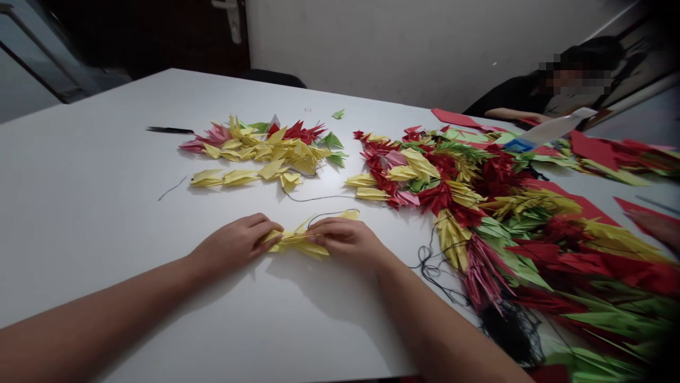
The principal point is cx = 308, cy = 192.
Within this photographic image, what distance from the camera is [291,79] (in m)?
0.966

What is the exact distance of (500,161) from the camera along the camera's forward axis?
0.396 meters

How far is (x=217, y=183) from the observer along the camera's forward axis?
1.030ft

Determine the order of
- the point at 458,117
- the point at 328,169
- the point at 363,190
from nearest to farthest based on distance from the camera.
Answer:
1. the point at 363,190
2. the point at 328,169
3. the point at 458,117

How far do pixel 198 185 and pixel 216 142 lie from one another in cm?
16.5

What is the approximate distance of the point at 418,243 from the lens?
0.302m

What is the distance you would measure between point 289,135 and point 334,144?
4.99 inches

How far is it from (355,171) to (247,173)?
25.4 cm

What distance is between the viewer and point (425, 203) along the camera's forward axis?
0.354 m

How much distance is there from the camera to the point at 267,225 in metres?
0.229

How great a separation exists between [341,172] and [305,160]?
9.7 centimetres

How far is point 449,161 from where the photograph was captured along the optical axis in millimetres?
428

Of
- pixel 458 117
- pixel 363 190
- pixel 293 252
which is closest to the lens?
pixel 293 252

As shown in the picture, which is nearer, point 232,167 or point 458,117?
point 232,167

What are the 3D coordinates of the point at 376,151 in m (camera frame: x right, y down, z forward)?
(0.181, -0.143, 0.445)

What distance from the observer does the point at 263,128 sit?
46.3 cm

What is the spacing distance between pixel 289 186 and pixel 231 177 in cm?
11.7

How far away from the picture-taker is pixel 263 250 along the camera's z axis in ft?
0.763

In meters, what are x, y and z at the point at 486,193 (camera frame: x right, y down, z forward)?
(0.439, 0.004, 0.413)

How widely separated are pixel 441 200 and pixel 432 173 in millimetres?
89

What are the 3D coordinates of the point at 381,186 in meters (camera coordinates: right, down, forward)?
(0.160, -0.016, 0.365)
